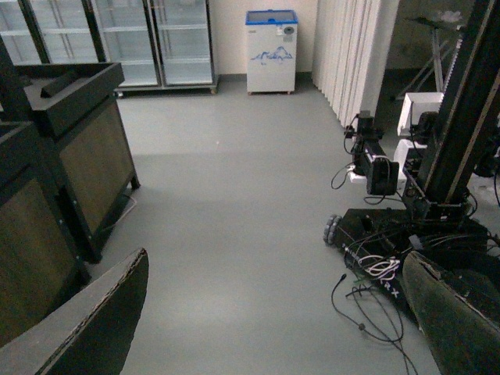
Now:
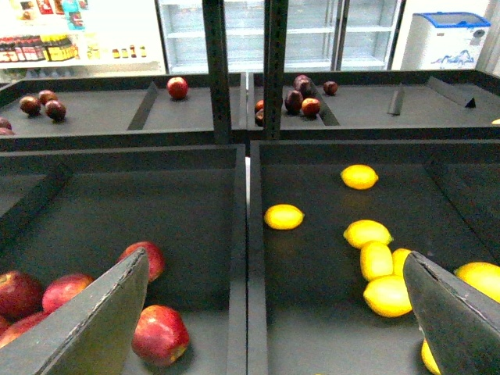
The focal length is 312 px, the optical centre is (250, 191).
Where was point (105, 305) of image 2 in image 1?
on the gripper
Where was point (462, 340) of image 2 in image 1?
on the gripper
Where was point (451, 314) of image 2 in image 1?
on the gripper
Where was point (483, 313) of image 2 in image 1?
on the gripper
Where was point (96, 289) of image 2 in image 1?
on the gripper
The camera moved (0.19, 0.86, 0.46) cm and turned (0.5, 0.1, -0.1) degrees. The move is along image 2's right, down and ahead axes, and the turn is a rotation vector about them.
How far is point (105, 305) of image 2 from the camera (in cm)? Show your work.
Same point in image 1: it moves with the camera, so can't triangulate
Depth by eye ~ 7.4 cm
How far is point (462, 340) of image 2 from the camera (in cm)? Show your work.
Same point in image 1: it moves with the camera, so can't triangulate
Depth by eye ~ 7.6 cm
